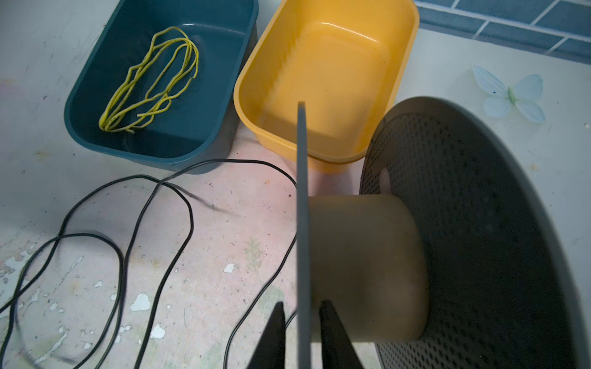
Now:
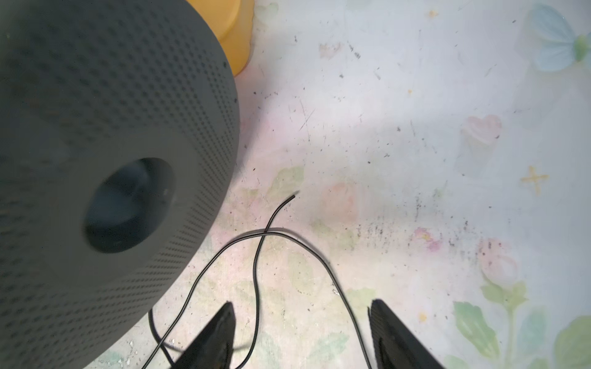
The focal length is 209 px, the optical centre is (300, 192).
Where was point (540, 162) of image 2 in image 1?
out of view
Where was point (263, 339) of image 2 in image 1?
out of view
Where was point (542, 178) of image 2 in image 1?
out of view
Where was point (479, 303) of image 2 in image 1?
out of view
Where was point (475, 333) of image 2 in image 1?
out of view
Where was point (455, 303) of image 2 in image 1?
out of view
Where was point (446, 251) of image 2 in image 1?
out of view
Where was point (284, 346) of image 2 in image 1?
out of view
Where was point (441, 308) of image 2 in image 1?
out of view
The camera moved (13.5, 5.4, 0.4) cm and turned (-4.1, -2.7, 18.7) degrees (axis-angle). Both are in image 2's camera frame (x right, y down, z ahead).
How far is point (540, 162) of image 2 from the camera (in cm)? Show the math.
Same point in image 1: out of view, so can't triangulate
Depth by eye: about 21.5 cm
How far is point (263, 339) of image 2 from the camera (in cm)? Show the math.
Same point in image 1: out of view, so can't triangulate
Depth by eye: about 21.2 cm
